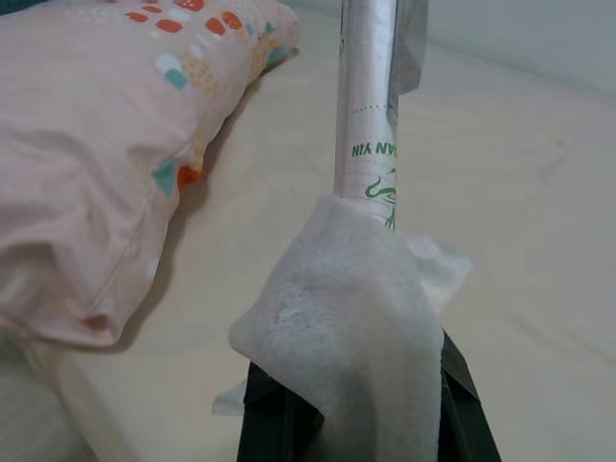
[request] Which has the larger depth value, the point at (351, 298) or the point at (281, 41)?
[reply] The point at (281, 41)
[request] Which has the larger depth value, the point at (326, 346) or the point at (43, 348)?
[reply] The point at (43, 348)
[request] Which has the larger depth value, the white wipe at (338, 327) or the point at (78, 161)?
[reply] The point at (78, 161)
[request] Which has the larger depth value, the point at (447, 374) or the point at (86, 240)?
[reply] The point at (86, 240)
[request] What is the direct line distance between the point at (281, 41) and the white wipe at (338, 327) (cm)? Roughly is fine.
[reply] 74 centimetres
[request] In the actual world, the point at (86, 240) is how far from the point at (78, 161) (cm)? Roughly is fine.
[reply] 6 centimetres
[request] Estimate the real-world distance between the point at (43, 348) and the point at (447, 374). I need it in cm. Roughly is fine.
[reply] 35 centimetres
